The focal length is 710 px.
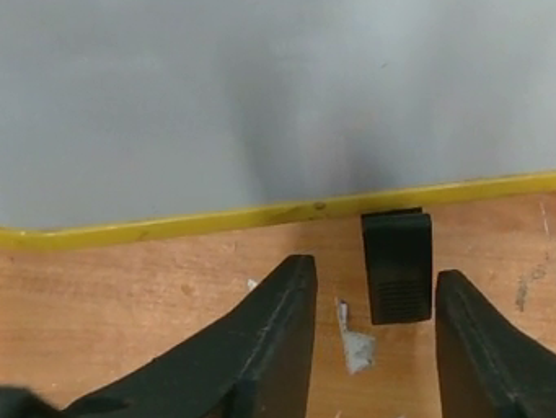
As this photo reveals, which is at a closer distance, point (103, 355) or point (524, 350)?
point (524, 350)

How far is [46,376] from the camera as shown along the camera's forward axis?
173mm

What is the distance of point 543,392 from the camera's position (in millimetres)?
80

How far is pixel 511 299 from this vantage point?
6.55 inches

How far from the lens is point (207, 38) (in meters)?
0.11

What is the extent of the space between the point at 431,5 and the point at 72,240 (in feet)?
0.28

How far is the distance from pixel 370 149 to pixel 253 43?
0.03 m

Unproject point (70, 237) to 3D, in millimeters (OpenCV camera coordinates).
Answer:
(-39, 5, 143)

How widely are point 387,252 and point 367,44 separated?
4.5 centimetres

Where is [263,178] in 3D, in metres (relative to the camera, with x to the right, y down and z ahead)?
(-0.002, -0.006, 0.134)

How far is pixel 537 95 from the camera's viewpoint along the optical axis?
0.393ft

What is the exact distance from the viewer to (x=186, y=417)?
72 millimetres

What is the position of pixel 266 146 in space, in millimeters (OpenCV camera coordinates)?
(-2, -11, 127)

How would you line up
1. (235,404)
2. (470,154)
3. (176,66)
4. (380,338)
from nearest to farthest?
(235,404)
(176,66)
(470,154)
(380,338)

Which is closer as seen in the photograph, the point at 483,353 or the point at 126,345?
the point at 483,353

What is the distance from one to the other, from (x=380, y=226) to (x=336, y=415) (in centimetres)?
5.7

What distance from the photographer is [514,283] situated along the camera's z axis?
0.17 meters

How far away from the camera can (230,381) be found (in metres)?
0.09

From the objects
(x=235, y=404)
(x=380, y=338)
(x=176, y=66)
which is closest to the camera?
(x=235, y=404)

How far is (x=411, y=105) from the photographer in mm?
120

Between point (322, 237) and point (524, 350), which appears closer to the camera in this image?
point (524, 350)

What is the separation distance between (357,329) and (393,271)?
0.105ft
